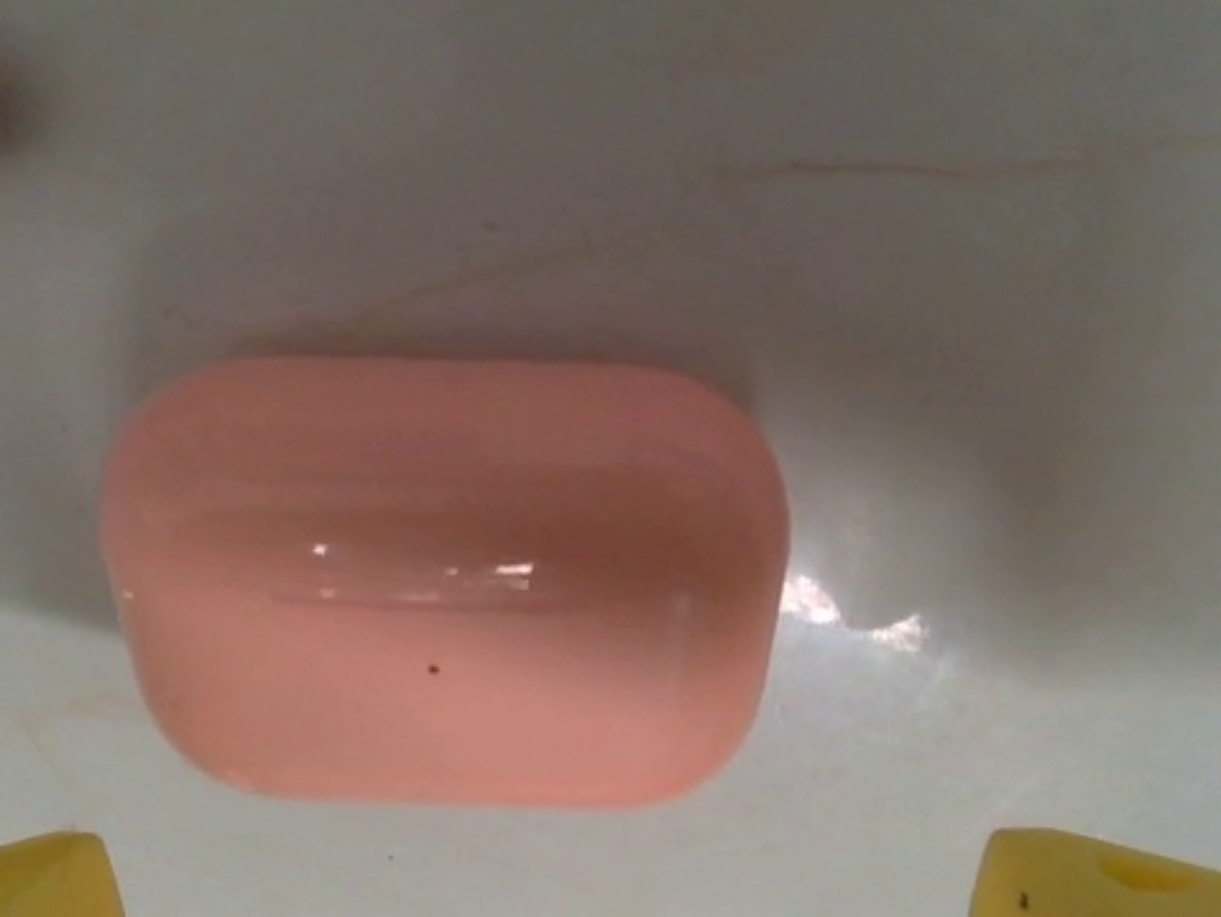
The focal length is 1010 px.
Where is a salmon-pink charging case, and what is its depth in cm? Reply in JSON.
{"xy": [409, 578], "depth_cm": 8.2}
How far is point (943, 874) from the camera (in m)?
0.125
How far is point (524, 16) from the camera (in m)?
0.079
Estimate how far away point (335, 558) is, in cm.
8.2
